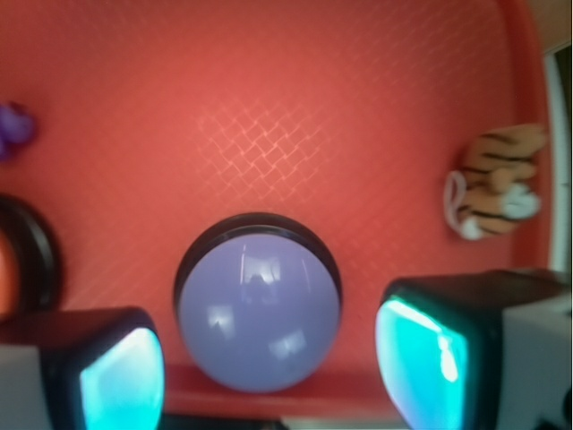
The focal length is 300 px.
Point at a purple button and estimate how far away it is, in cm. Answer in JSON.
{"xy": [257, 296], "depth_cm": 12.4}
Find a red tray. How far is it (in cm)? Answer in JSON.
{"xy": [327, 114], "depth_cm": 16.1}
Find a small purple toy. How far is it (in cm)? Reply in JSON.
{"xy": [16, 124], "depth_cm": 13.8}
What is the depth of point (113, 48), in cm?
15.3
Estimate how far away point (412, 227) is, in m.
0.17
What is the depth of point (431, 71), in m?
0.17
